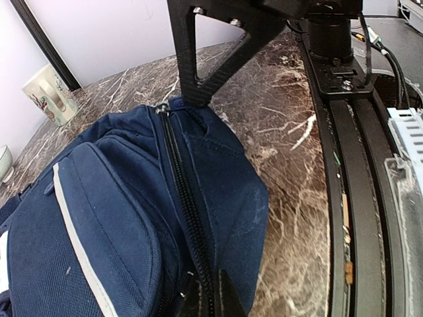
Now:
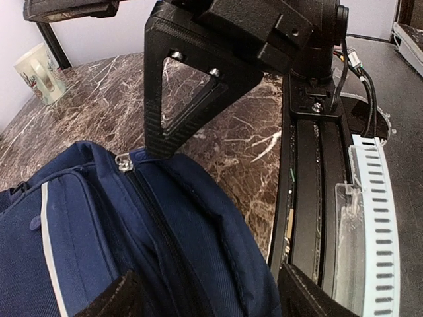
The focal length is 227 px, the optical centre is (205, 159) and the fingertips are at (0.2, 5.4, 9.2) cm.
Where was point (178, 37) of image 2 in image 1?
out of view
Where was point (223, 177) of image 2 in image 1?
[263, 170]
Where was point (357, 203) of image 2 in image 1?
[411, 175]
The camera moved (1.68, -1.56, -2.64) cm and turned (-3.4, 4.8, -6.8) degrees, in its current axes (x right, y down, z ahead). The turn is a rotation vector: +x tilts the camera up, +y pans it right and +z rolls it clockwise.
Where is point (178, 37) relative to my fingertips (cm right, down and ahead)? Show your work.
In image 1: out of view, so can't triangulate
Depth ≈ 9.4 cm
Right of the camera ≈ -1.3 cm
Down from the camera ≈ -5.7 cm
Offset = (right, down, depth) − fingertips = (-1.3, -5.7, 9.4) − (0.2, 5.4, 9.2) = (-1.5, -11.1, 0.2) cm
Between the fingers? no
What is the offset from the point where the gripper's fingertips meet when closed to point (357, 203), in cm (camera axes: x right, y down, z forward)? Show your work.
In image 1: (411, 175)
Lens distortion: too large to triangulate
Depth ≈ 17.9 cm
Right of the camera ≈ 14.3 cm
Down from the camera ≈ 4.1 cm
Offset = (right, down, depth) − fingertips = (14.3, 4.1, 17.9) − (0.2, 5.4, 9.2) = (14.1, -1.3, 8.7) cm
Between the fingers? no
